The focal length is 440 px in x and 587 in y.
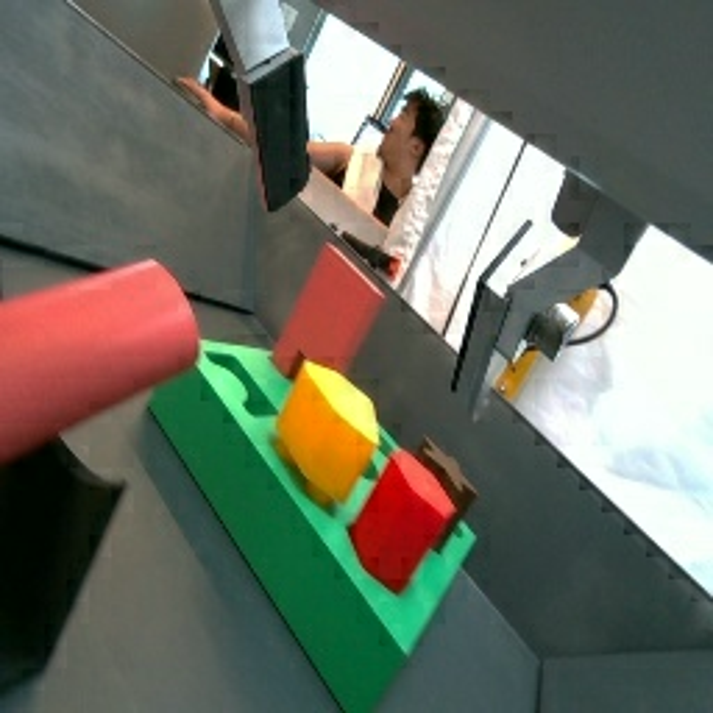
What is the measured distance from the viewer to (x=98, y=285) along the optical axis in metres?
0.184

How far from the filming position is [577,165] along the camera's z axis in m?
0.063

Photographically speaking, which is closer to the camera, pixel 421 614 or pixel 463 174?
pixel 421 614

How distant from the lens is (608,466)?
573 mm

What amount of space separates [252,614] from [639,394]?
0.542m

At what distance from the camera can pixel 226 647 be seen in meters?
0.235

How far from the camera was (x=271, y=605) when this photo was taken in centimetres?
27.7

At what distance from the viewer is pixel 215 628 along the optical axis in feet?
0.787

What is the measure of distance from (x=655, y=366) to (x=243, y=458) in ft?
1.787

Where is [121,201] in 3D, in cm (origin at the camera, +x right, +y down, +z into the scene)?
(-24.4, -12.5, 46.3)

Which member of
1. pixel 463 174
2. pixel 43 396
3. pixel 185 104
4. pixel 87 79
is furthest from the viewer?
pixel 463 174

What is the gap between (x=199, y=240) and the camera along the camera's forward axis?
0.563 m

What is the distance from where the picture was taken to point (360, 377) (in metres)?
0.584

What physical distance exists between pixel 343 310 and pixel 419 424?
0.687 feet

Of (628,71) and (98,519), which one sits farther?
(98,519)

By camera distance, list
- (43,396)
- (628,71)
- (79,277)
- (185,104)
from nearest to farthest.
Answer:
(628,71) → (43,396) → (79,277) → (185,104)

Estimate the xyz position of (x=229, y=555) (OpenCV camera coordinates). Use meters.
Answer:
(-0.078, 0.098, 0.285)

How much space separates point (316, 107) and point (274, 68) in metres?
3.290

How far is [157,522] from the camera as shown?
265mm

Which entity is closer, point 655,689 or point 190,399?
point 190,399

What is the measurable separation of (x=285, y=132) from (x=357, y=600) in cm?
19.7

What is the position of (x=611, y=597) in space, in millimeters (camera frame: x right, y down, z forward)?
(277, 190, 452)

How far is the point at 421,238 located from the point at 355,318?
29.8cm
